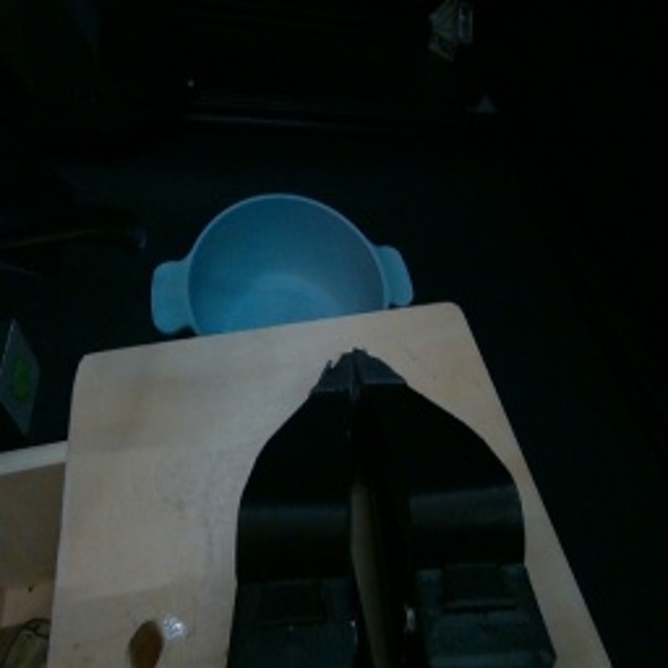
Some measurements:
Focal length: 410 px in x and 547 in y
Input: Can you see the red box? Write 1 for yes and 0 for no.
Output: 0
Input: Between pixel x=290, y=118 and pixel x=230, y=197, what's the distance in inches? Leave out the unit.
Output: 4.2
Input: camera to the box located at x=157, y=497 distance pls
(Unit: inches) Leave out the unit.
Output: 4.5
